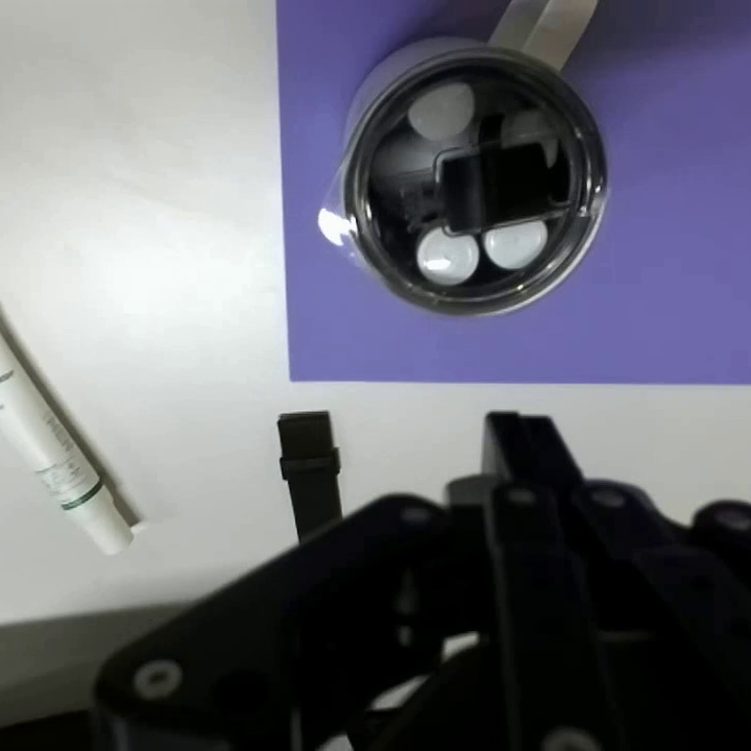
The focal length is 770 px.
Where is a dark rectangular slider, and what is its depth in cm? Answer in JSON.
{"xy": [511, 189], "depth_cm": 24.7}
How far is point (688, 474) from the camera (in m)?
0.42
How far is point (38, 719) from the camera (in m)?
0.47
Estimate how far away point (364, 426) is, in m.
0.40
